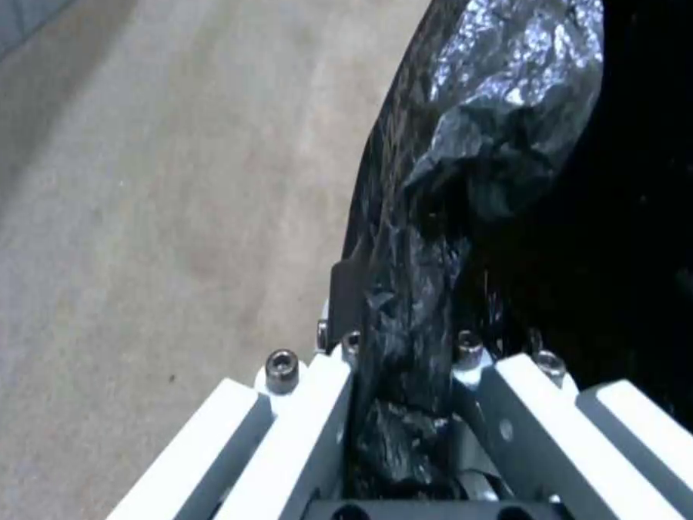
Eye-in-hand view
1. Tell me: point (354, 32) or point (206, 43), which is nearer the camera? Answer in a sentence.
Point (206, 43) is the nearer one.
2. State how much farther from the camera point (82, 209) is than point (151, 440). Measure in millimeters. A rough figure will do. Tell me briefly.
By about 83 mm.
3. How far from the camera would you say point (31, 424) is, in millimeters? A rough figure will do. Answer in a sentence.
Its depth is about 377 mm.
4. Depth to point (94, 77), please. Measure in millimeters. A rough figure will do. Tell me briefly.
Around 567 mm.
